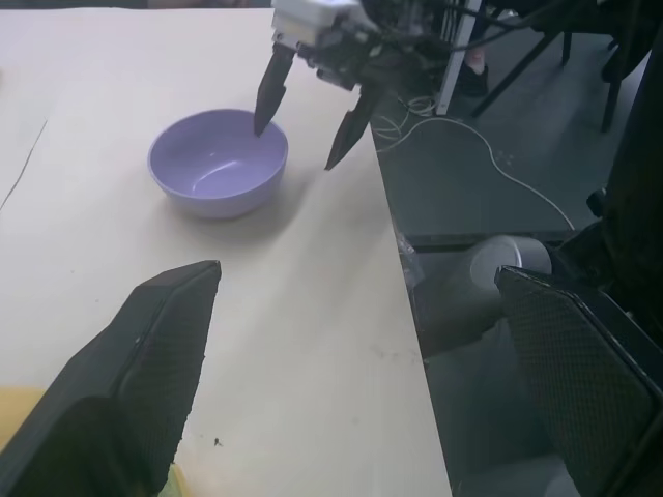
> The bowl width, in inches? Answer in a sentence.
The estimated width of the bowl is 4.9 inches.
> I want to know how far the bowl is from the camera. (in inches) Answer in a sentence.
Looking through the camera, the bowl is about 16.4 inches away.
